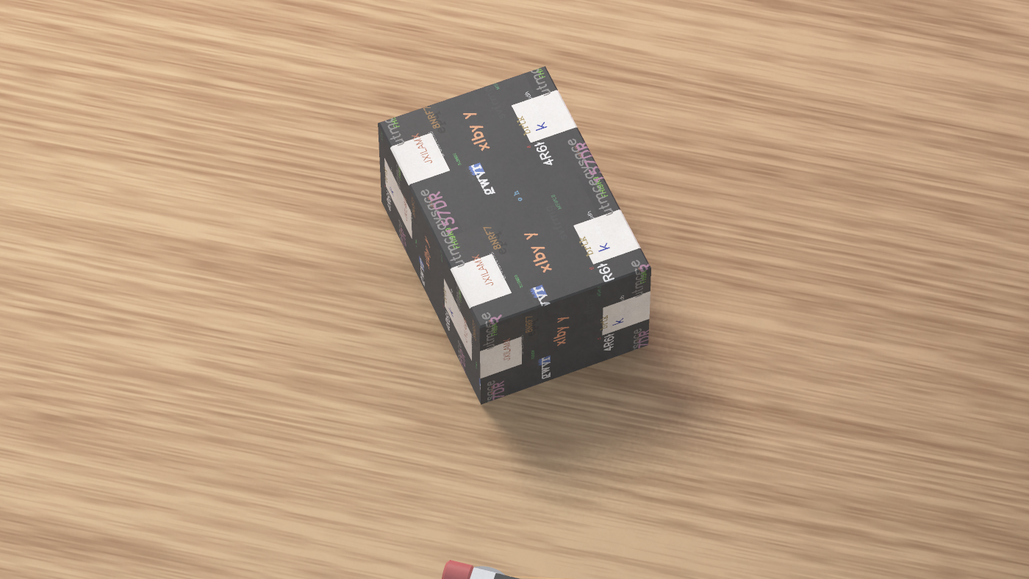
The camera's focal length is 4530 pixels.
Would the box seen at [514, 234] be more than 0.9 m from the camera in this shot? Yes or no? Answer: yes
Distance of the surface at [562, 172] from camera < 0.9 m? Yes or no? Answer: no
What depth does the camera see the surface at [427, 269] at (m)? Answer: 1.98
For this image, determine the depth of the surface at [554, 326]. [m] Answer: 1.94
Looking at this photo, what's the depth of the surface at [456, 473] (m)? Answer: 1.95
